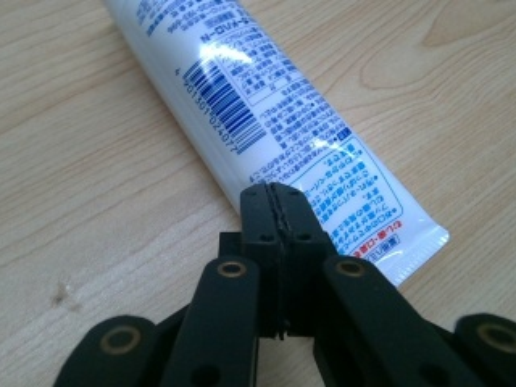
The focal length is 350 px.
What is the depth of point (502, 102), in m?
0.156
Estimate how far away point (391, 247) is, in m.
0.111
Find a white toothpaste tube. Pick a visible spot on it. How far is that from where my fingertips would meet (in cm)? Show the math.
Where the fingertips would meet: pixel (262, 216), depth ≈ 11.4 cm
White toothpaste tube: pixel (268, 133), depth ≈ 11.1 cm
Ahead = object depth − fingertip depth = 11.1 − 11.4 = -0.3 cm
Right of the fingertips ≈ 0.2 cm
Down from the fingertips ≈ -2.7 cm
Straight-line distance = √(ahead² + right² + down²) = √((-0.3)² + 0.2² + (-2.7)²) = 2.7 cm
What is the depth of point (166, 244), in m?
0.120
